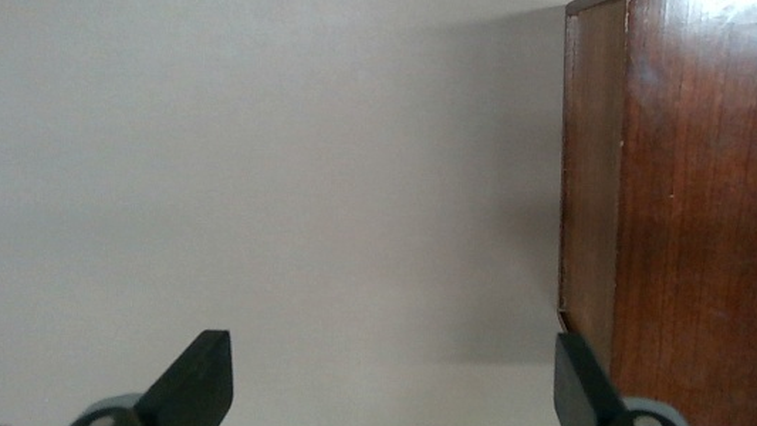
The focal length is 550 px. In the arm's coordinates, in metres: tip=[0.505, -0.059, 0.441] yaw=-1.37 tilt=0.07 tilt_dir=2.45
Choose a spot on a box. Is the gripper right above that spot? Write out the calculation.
Box: at (734, 205)
Spot straight below the gripper: (441, 155)
Gap right in the image ≈ 0.215 m
Gap up in the image ≈ -0.007 m
Image right, in the arm's axes = (cos(yaw), sin(yaw)) = (cos(-1.37), sin(-1.37)) = (0.199, -0.980)
Image up, in the arm's axes = (-sin(yaw), cos(yaw)) = (0.980, 0.199)
Move = gap right × image right + gap up × image up = 0.215 × (0.199, -0.980) + (-0.007) × (0.980, 0.199) = (0.036, -0.212) m
Goal = tip + move = (0.505, -0.059) + (0.036, -0.212) = (0.541, -0.271) m
Distance to move = √(0.036² + (-0.212)²) = 0.215 m
Lined up (within 0.02 m)? 0.215 ≥ 0.02, so no
